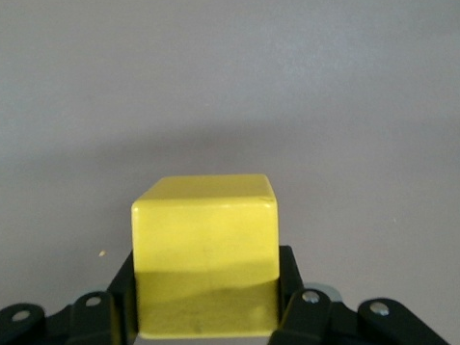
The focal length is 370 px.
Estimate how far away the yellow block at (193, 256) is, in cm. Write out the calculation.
Physical span ≈ 5.0 cm
Endpoints: (134, 258), (277, 254)
Span in the image = √((277 - 134)² + (258 - 254)²) = 143 px
Depth = focal length × physical span / span in the image = 370 × 5.0 / 143 = 12.9 cm
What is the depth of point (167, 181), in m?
0.171
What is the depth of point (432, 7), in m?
0.358
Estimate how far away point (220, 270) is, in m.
0.126
